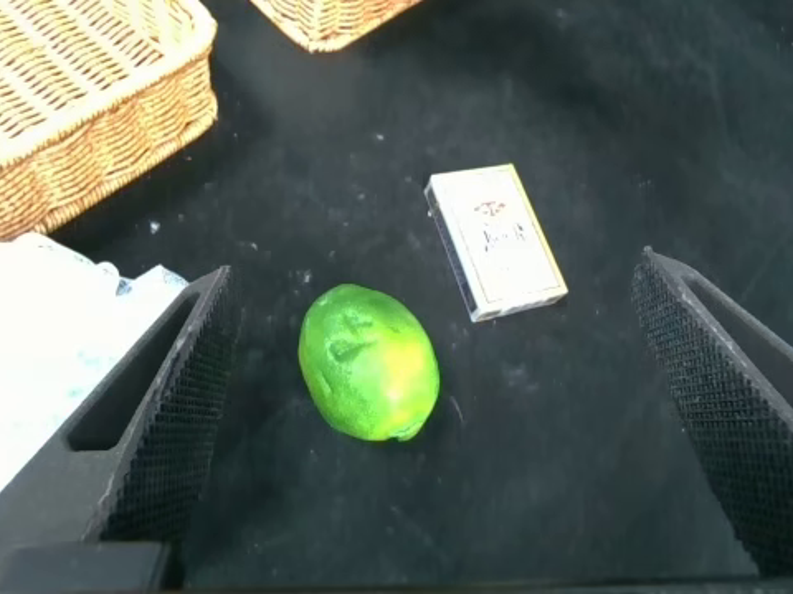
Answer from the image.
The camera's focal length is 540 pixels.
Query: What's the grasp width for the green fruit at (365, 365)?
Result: around 0.066 m
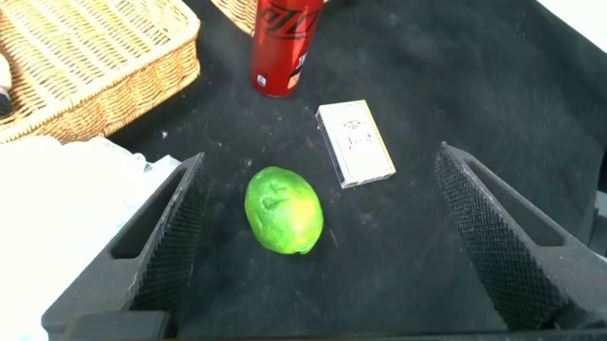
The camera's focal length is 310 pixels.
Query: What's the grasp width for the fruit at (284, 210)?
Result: around 0.060 m
